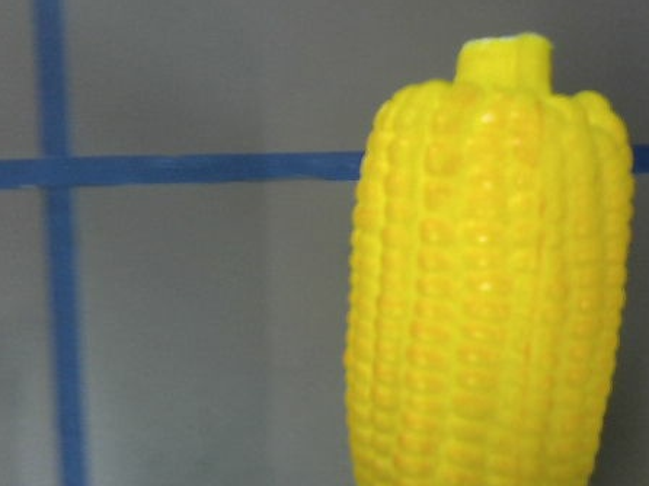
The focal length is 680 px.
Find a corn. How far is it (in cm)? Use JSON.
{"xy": [486, 333], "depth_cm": 11.9}
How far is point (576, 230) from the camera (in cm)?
11.9
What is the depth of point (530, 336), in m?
0.119
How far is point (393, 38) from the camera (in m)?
0.229
